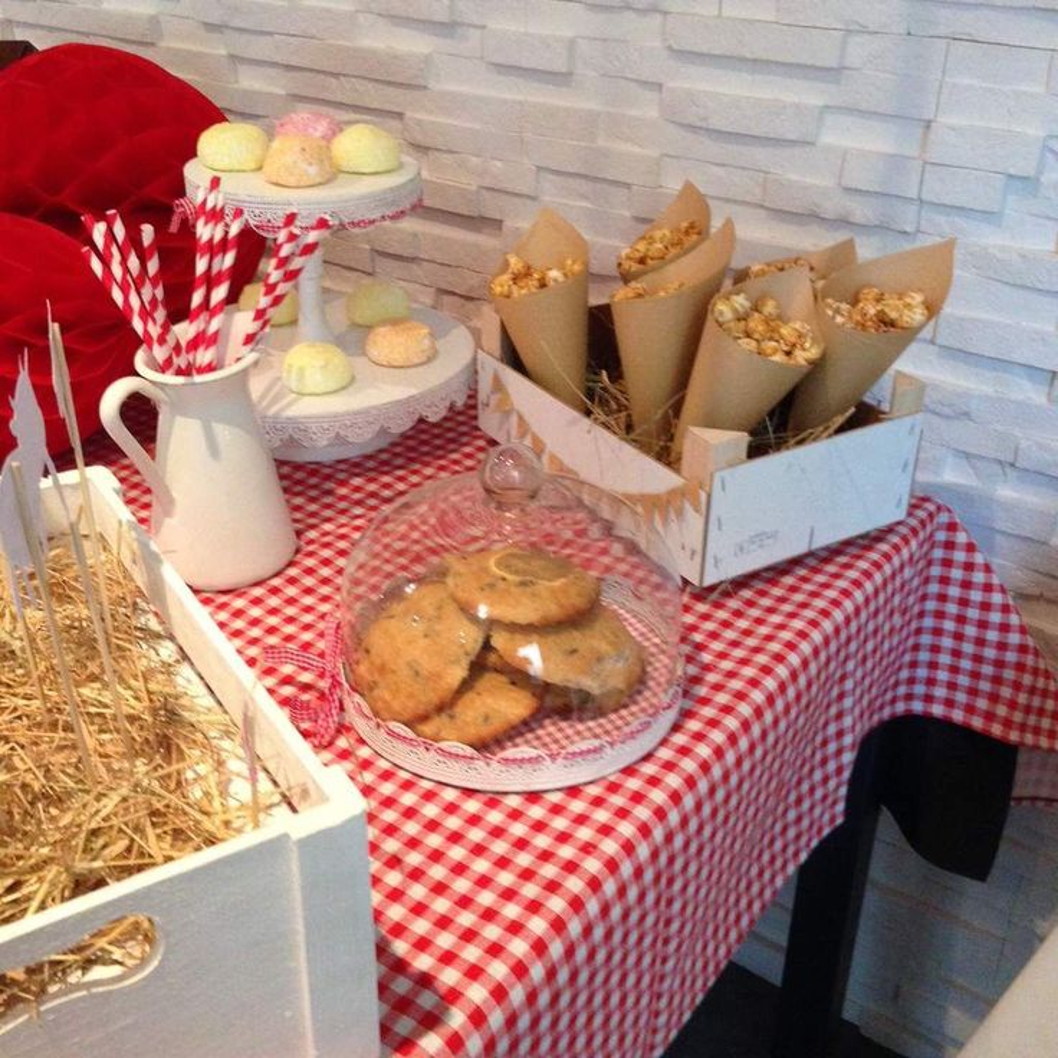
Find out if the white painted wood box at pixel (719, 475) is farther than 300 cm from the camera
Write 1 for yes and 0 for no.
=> 0
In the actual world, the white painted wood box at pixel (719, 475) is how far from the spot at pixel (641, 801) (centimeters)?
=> roughly 32.7 cm
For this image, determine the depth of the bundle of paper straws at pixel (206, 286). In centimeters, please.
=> About 162.8 cm from the camera.
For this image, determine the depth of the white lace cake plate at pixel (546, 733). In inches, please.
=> Around 57.9 in.
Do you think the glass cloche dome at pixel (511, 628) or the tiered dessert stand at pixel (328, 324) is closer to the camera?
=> The glass cloche dome is nearer.
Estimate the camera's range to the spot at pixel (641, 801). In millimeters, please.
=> It's 1439 mm away.
